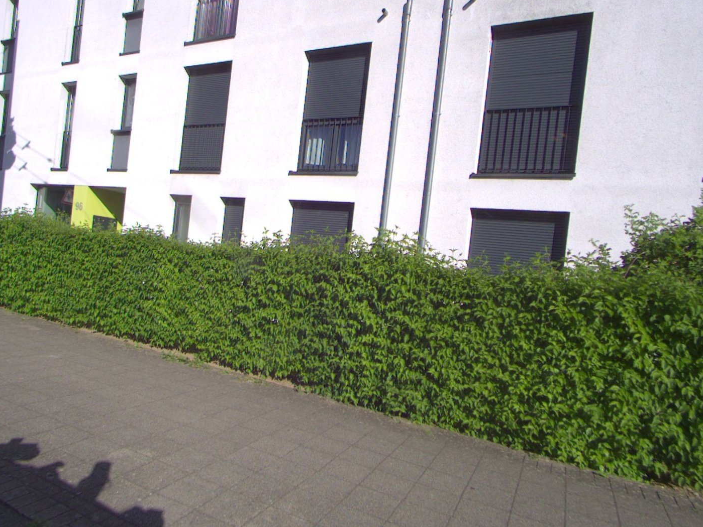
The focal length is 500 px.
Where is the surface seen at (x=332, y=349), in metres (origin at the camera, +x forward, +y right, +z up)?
(5.12, -0.20, -0.86)

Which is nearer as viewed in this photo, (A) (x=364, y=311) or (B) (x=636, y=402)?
(B) (x=636, y=402)

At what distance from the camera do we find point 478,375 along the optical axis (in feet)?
14.8

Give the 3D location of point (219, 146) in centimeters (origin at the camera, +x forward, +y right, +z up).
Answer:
(1084, -295, 249)

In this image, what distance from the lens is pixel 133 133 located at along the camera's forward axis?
462 inches

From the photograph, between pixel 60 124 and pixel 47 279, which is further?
pixel 60 124

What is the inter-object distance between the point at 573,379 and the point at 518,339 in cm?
50

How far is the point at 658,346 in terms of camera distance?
3973mm

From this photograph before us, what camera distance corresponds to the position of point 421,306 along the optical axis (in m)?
4.71

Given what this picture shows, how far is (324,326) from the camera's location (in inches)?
208

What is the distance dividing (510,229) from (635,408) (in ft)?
14.8

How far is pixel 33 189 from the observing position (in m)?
13.5

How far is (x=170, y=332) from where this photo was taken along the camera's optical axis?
6.45m

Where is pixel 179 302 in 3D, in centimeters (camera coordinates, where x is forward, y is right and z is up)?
(618, -221, -48)

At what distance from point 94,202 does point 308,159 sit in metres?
6.42

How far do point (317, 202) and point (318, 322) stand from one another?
14.8ft

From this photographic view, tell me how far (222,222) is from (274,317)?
18.6 ft

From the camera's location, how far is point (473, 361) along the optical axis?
15.2ft

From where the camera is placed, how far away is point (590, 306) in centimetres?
417

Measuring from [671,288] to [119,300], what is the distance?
6.22 metres

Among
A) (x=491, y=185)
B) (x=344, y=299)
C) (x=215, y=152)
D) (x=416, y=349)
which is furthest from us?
(x=215, y=152)

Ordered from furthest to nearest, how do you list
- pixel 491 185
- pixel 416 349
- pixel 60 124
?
pixel 60 124
pixel 491 185
pixel 416 349

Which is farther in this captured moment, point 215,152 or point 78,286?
point 215,152
